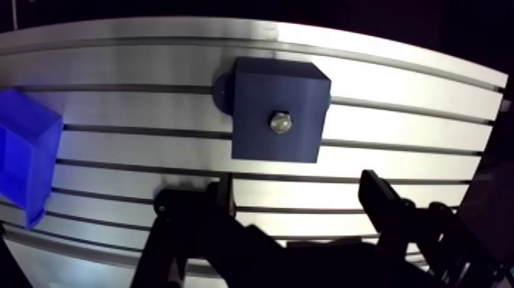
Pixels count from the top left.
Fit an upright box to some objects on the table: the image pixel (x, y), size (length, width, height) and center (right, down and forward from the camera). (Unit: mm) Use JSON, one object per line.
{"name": "dark blue block", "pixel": [263, 87], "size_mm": [75, 73, 71], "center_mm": [17, -37, 262]}

